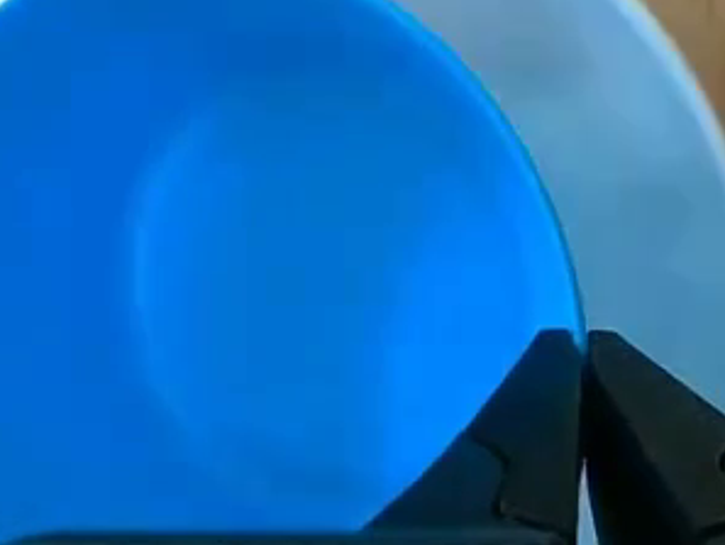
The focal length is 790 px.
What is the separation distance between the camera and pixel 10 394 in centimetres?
15.7

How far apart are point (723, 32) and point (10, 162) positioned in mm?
138

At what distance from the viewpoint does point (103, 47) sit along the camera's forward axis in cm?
14.0

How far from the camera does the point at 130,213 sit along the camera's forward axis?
0.163 meters

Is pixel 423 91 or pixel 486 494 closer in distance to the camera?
pixel 486 494

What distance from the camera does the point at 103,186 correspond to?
0.159 meters

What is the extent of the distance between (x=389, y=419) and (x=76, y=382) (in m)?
0.060

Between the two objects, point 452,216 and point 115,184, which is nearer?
point 452,216

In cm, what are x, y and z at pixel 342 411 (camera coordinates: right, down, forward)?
(-0.3, 2.6, 15.4)

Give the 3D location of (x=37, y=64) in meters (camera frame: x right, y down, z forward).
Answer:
(-0.053, -0.034, 0.141)

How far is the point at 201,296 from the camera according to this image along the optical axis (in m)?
0.163

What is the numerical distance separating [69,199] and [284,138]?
0.042 metres

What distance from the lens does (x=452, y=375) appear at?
0.467ft

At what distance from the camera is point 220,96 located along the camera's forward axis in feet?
0.490

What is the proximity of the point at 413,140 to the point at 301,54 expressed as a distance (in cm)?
2.4

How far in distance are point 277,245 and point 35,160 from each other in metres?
0.044

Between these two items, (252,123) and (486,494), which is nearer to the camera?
(486,494)

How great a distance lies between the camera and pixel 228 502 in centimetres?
16.0

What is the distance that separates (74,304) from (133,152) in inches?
1.24

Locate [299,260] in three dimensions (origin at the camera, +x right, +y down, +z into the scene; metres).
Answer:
(-0.011, -0.002, 0.154)

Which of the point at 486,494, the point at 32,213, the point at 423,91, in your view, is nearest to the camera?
the point at 486,494

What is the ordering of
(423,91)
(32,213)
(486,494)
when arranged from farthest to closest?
(32,213) > (423,91) > (486,494)

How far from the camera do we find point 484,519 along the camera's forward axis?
60 mm
